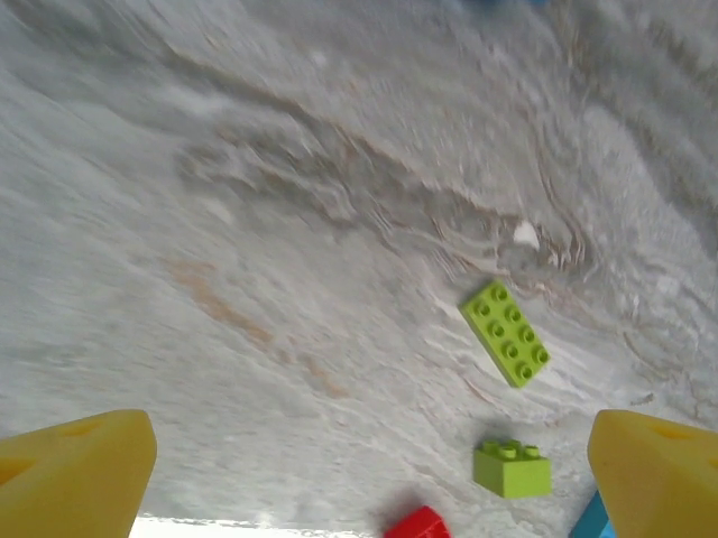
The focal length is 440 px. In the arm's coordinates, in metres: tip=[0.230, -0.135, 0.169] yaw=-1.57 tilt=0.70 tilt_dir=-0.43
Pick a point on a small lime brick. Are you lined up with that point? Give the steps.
Small lime brick: at (512, 467)
Where the gripper would land if lowered straight down: (274, 383)
Offset right in the image ≈ 0.127 m
Offset up in the image ≈ -0.047 m
Image right, in the arm's axes = (cos(yaw), sin(yaw)) = (cos(-1.57), sin(-1.57)) = (0.001, -1.000)
Image up, in the arm's axes = (-sin(yaw), cos(yaw)) = (1.000, 0.001)
Move = offset right × image right + offset up × image up = 0.127 × (0.001, -1.000) + (-0.047) × (1.000, 0.001) = (-0.047, -0.127) m
Goal = tip + move = (0.230, -0.135) + (-0.047, -0.127) = (0.183, -0.262) m
Length of the move = √((-0.047)² + (-0.127)²) = 0.135 m
Lined up (within 0.02 m)? 0.135 ≥ 0.02, so no
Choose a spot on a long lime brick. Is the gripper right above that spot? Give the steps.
Long lime brick: at (506, 333)
Where the gripper would land if lowered straight down: (274, 383)
Offset right in the image ≈ 0.141 m
Offset up in the image ≈ 0.028 m
Image right, in the arm's axes = (cos(yaw), sin(yaw)) = (cos(-1.57), sin(-1.57)) = (0.001, -1.000)
Image up, in the arm's axes = (-sin(yaw), cos(yaw)) = (1.000, 0.001)
Move = offset right × image right + offset up × image up = 0.141 × (0.001, -1.000) + 0.028 × (1.000, 0.001) = (0.028, -0.141) m
Goal = tip + move = (0.230, -0.135) + (0.028, -0.141) = (0.258, -0.276) m
Length of the move = √(0.028² + (-0.141)²) = 0.144 m
Lined up (within 0.02 m)? 0.144 ≥ 0.02, so no
